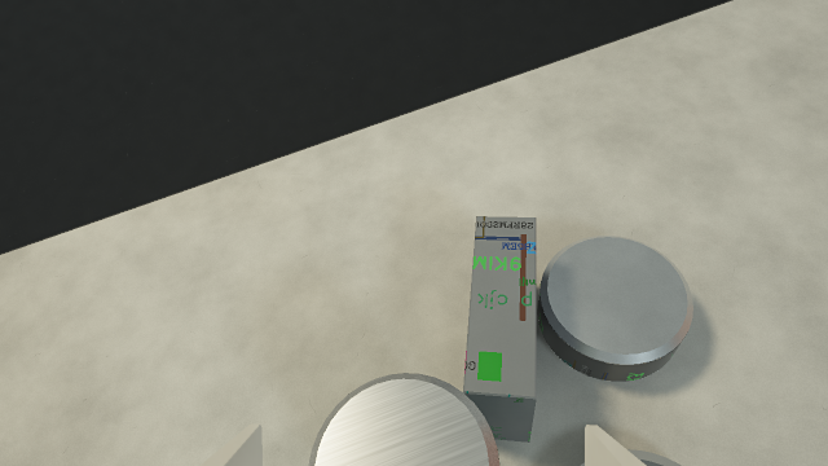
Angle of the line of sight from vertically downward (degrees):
36°
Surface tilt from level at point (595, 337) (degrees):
0°
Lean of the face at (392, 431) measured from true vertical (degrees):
90°
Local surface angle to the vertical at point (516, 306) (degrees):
90°
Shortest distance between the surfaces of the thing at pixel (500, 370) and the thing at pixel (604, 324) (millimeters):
4 mm
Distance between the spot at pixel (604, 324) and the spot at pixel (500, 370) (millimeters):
85 mm
